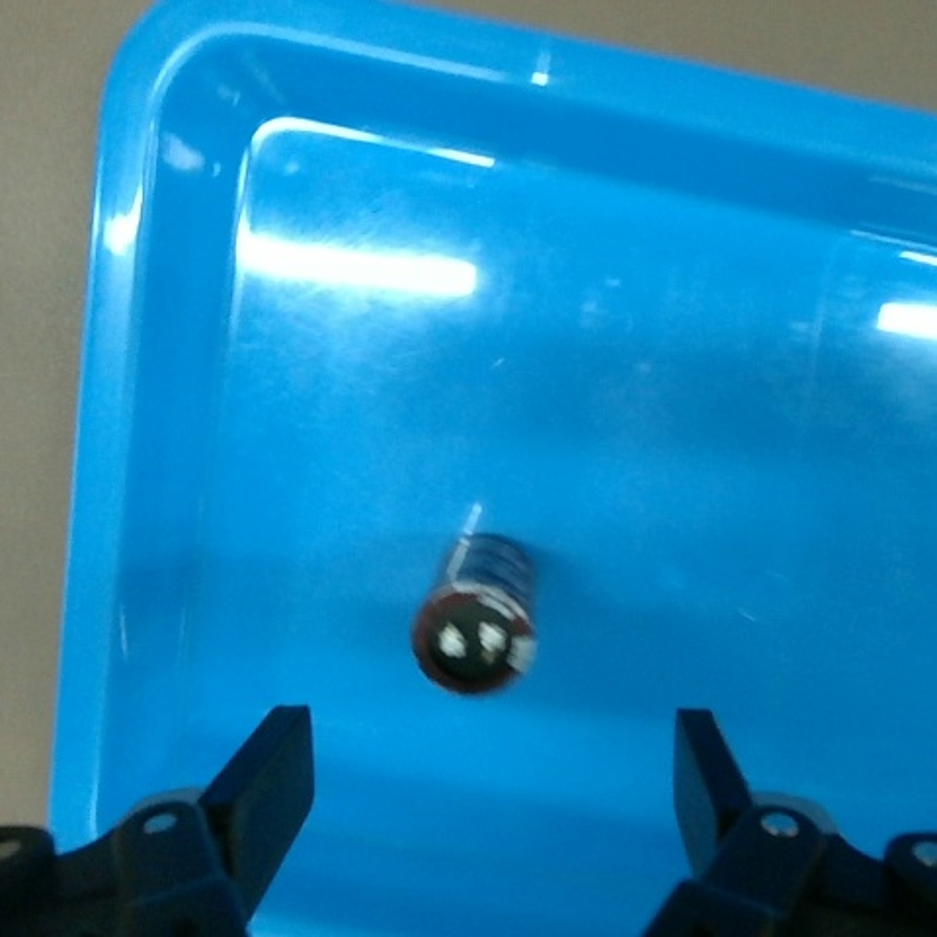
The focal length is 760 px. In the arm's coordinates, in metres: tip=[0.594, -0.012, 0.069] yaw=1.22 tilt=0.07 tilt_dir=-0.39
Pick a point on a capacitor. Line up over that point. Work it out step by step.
Capacitor: pixel (475, 643)
Where the gripper would land: (498, 704)
Offset right in the picture ≈ -0.005 m
Offset up in the picture ≈ 0.016 m
Picture right, in the arm's axes = (cos(yaw), sin(yaw)) = (cos(1.22), sin(1.22)) = (0.344, 0.939)
Picture up, in the arm's axes = (-sin(yaw), cos(yaw)) = (-0.939, 0.344)
Move = offset right × picture right + offset up × picture up = -0.005 × (0.344, 0.939) + 0.016 × (-0.939, 0.344) = (-0.017, 0.001) m
New position = tip + move = (0.594, -0.012) + (-0.017, 0.001) = (0.577, -0.011) m
Distance to move = √((-0.017)² + 0.001²) = 0.017 m
Lined up already (within 0.02 m)? 0.017 < 0.02, so yes
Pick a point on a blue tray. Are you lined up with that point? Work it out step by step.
Blue tray: pixel (791, 362)
Where the gripper would land: (498, 704)
Offset right in the picture ≈ 0.086 m
Offset up in the picture ≈ 0.083 m
Picture right, in the arm's axes = (cos(yaw), sin(yaw)) = (cos(1.22), sin(1.22)) = (0.344, 0.939)
Picture up, in the arm's axes = (-sin(yaw), cos(yaw)) = (-0.939, 0.344)
Move = offset right × picture right + offset up × picture up = 0.086 × (0.344, 0.939) + 0.083 × (-0.939, 0.344) = (-0.048, 0.109) m
New position = tip + move = (0.594, -0.012) + (-0.048, 0.109) = (0.546, 0.097) m
Distance to move = √((-0.048)² + 0.109²) = 0.119 m
Lined up (within 0.02 m)? 0.119 ≥ 0.02, so no
